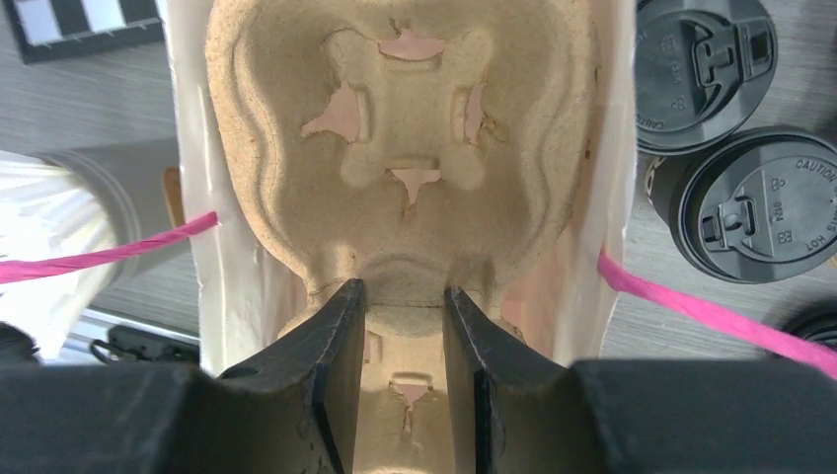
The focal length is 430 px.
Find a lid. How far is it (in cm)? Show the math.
Location: (759, 214)
Edges: (760, 128), (760, 281)
Size in pixels = 281 - 128 = 153 px
Real size ≈ 8.5 cm
Depth = focal length × real size / size in pixels = 430 × 8.5 / 153 = 23.9 cm
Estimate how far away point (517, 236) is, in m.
0.140
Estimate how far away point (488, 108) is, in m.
0.145
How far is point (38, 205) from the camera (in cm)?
23.0
